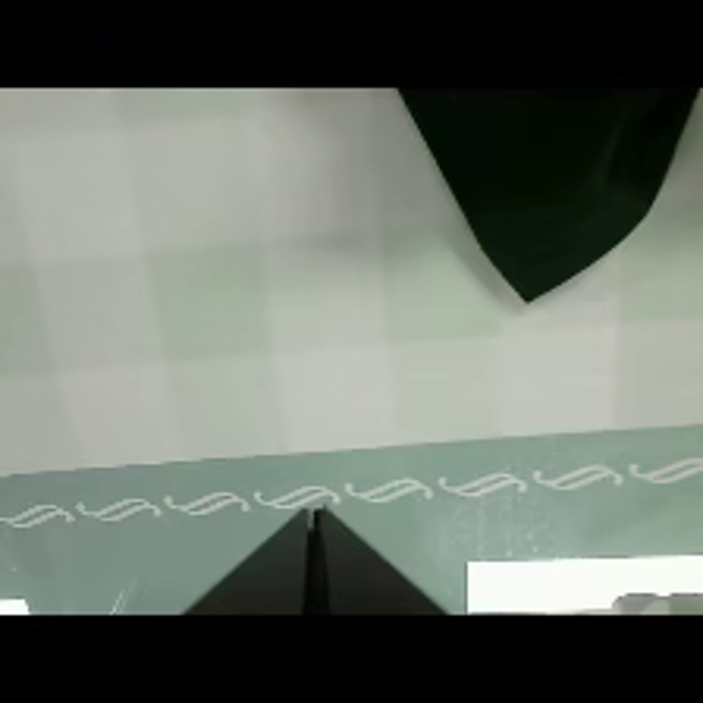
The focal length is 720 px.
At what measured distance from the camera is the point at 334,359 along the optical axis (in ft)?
0.884

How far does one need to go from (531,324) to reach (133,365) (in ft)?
0.489

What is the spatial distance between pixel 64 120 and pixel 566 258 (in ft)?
0.582

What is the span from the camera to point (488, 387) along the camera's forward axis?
27.0 cm

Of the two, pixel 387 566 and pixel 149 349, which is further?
pixel 149 349

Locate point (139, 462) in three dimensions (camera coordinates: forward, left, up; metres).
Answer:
(0.289, 0.067, -0.029)

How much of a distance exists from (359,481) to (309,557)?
12.2 centimetres

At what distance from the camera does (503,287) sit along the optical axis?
0.845ft

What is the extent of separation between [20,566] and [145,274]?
0.143 m

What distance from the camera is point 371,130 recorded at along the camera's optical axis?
24.2cm

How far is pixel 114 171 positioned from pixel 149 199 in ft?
0.048

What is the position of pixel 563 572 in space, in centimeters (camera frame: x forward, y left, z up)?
(29.6, -10.6, -7.5)

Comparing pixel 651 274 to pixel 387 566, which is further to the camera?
pixel 651 274

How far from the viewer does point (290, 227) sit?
0.831 feet

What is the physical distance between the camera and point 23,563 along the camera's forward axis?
1.016ft

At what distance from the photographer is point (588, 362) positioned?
0.871ft

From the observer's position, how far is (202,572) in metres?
0.306

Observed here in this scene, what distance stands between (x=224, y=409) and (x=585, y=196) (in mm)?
149

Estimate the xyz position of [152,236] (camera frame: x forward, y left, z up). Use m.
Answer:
(0.256, 0.054, 0.055)

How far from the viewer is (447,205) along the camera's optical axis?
250 mm

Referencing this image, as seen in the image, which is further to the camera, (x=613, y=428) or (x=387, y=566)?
(x=613, y=428)
